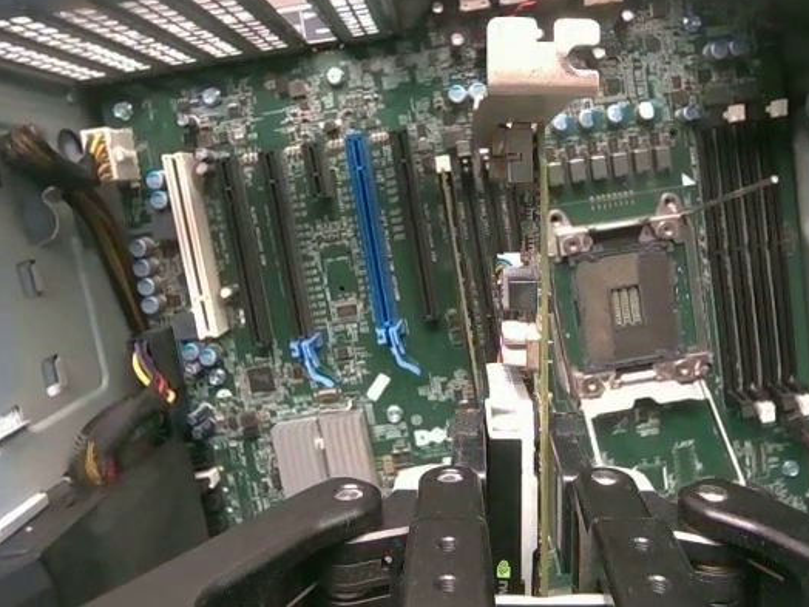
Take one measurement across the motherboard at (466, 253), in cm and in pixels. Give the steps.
Physical span ~ 31.5 cm
Edges: (142, 284), (796, 222)
Apparent span = sqrt((796 - 142)**2 + (284 - 222)**2) = 657 px
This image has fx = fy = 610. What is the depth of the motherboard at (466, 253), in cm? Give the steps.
Depth = focal length * physical span / apparent span = 610 * 31.5 / 657 = 29.2 cm
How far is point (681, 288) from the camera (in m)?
0.299
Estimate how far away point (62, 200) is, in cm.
24.5
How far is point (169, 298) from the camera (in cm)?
29.0
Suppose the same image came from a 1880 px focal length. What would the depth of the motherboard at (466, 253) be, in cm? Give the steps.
Depth = focal length * physical span / apparent span = 1880 * 31.5 / 657 = 90.1 cm
